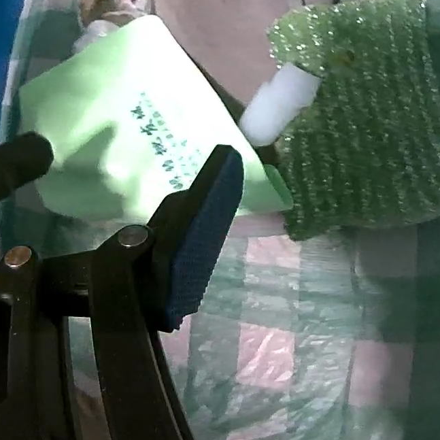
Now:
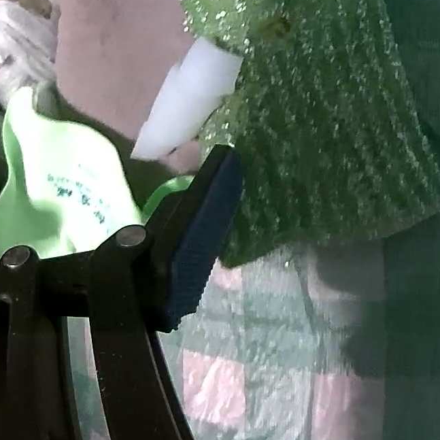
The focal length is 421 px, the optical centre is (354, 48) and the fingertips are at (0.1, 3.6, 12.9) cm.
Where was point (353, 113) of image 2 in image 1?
[399, 126]
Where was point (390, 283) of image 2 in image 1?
[422, 261]
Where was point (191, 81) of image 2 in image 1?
[280, 95]
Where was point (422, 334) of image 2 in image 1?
out of view
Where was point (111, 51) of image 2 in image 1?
[208, 69]
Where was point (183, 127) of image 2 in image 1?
[269, 131]
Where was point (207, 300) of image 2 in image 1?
[265, 279]
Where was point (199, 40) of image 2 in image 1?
[285, 65]
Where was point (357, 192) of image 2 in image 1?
[399, 186]
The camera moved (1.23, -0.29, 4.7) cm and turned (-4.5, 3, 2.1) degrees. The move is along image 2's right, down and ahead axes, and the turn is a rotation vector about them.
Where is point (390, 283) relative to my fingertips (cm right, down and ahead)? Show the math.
Same point in image 1: (422, 261)
Lens distortion: significant, but it mostly cancels in the depth
Without the rotation = (422, 261) rotated by (4.5, -3, -2.1) degrees = (404, 218)
Disparity in y = 218 - 283 = -65 px
Pixels from centre = 218 - 48 = 170 px
Depth = (focal length * move down - pixels from centre * move ahead) / disparity = (421 * (-0.29) - 170 * 4.7) / (-65) = (-122.09 - 799) / (-65) = -921.09 / (-65) = 14.2 cm
Right of the camera: about 1.4 cm
Down from the camera: about 9.0 cm
From the fingertips = (right, down, depth) - fingertips = (1.4, 9.0, 14.2) - (0.1, 3.6, 12.9) = (1.3, 5.4, 1.3) cm
Between the fingers? no
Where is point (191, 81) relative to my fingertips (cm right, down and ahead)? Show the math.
Same point in image 1: (280, 95)
Lens distortion: too large to triangulate
Depth by eye: about 12.6 cm
Right of the camera: about -5.2 cm
Down from the camera: about 1.0 cm
From the fingertips = (right, down, depth) - fingertips = (-5.2, 1.0, 12.6) - (0.1, 3.6, 12.9) = (-5.3, -2.6, -0.3) cm
Between the fingers? no
